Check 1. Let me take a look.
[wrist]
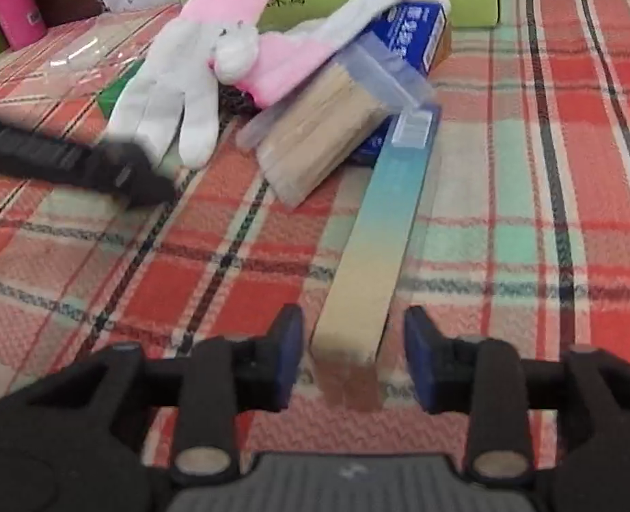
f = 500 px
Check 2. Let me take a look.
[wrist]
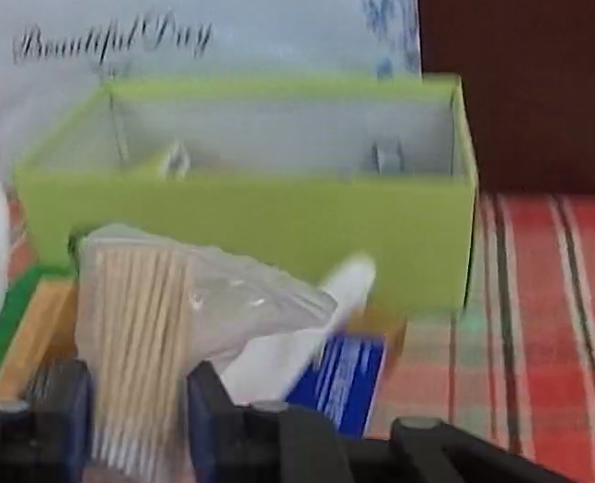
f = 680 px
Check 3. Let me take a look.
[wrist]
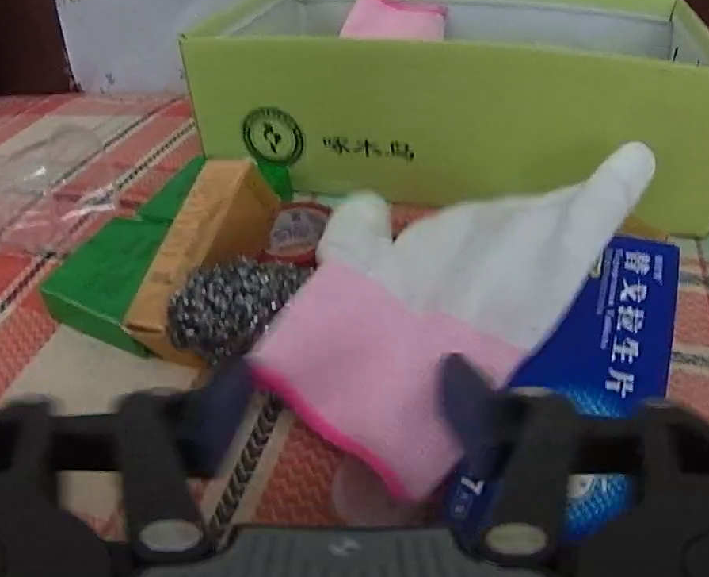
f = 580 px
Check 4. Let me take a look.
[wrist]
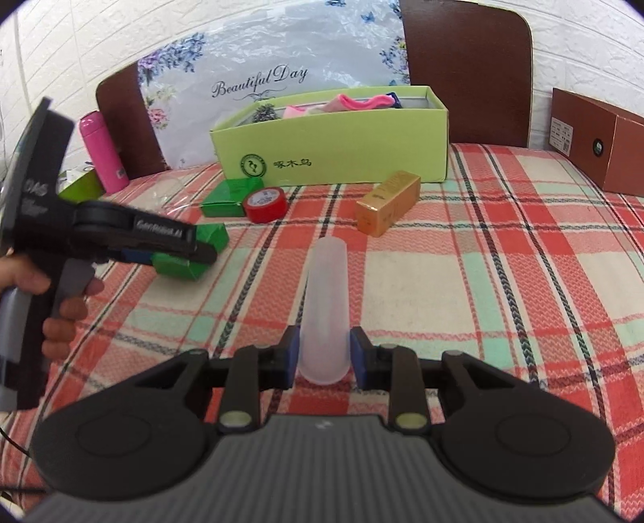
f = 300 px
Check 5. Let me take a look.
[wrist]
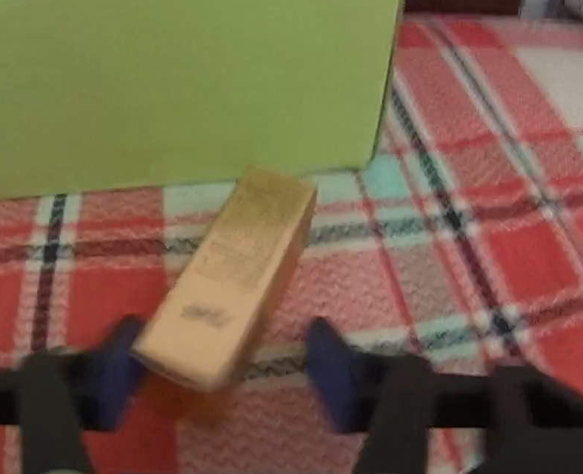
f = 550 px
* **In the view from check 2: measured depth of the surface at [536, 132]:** 0.500 meters.
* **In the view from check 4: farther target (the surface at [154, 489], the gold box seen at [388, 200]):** The gold box seen at [388, 200].
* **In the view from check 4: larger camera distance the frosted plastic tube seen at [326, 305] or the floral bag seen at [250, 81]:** The floral bag.
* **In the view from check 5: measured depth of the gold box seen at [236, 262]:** 0.155 meters.
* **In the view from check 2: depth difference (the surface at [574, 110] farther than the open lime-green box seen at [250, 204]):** 0.112 meters.
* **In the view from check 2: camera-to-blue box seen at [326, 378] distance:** 0.297 meters.
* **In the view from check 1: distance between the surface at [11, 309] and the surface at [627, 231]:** 0.318 meters.
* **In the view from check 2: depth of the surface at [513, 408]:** 0.339 meters.
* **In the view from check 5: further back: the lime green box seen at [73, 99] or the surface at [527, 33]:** The surface at [527, 33].
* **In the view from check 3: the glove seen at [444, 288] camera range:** 0.188 meters.
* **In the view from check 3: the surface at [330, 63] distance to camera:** 0.256 meters.
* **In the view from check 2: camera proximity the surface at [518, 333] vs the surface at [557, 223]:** The surface at [518, 333].
